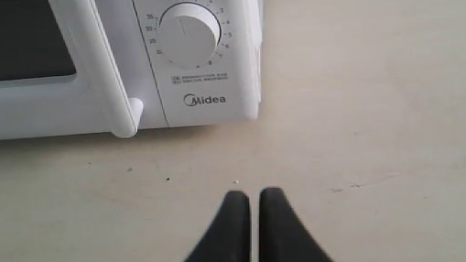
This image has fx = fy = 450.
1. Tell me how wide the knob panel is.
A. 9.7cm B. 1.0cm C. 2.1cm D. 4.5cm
D. 4.5cm
